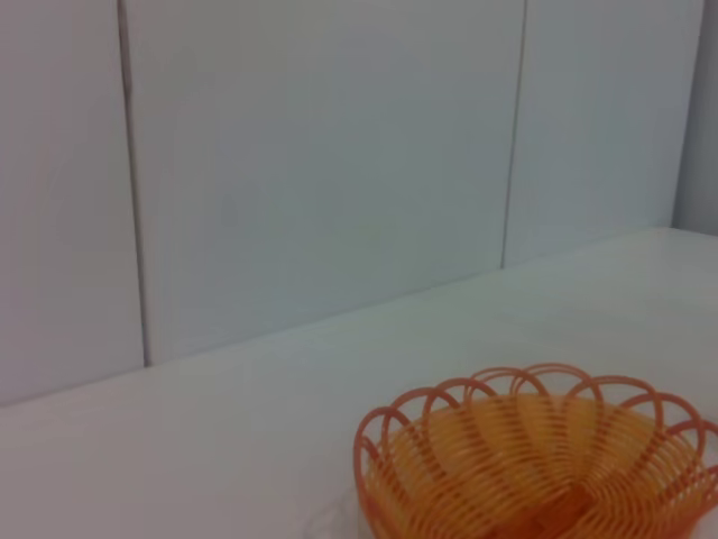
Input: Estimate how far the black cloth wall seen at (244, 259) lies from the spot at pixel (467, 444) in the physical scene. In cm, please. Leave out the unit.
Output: not in frame
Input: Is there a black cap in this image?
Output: no
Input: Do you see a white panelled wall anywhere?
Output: yes
